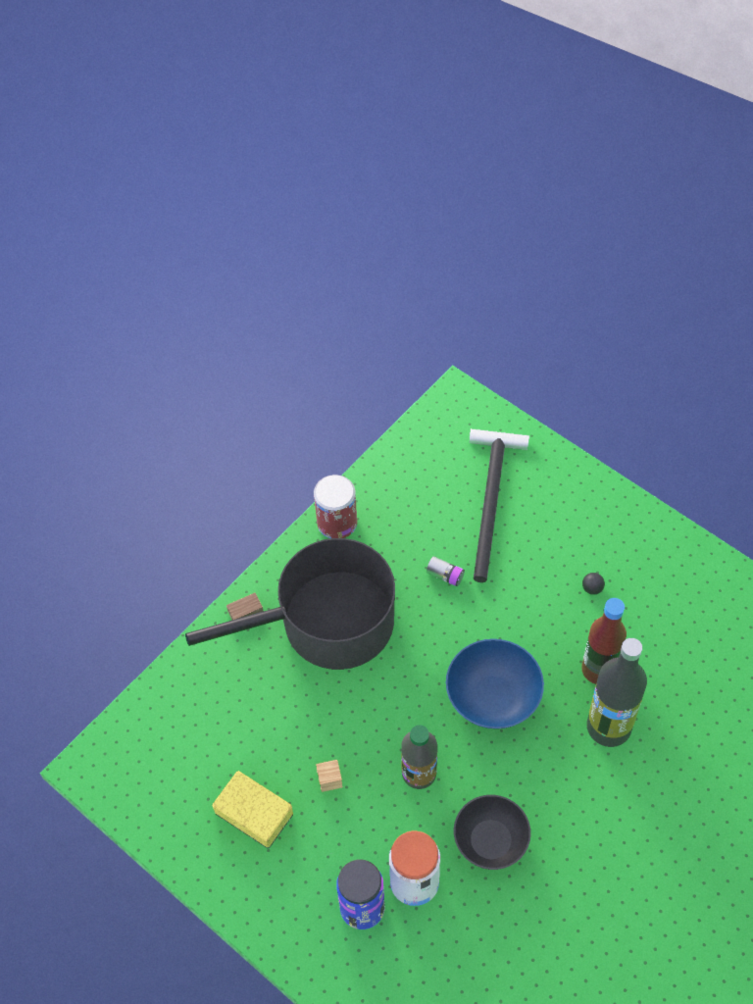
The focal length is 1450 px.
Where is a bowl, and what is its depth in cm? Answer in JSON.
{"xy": [492, 831], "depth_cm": 233.9}
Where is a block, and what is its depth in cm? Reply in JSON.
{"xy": [328, 776], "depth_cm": 236.2}
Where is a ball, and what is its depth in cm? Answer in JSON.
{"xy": [593, 583], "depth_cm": 253.7}
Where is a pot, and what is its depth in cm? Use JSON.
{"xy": [327, 605], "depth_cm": 256.3}
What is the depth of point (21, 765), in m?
3.27
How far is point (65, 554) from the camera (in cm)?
355.4
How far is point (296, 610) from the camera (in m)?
2.56
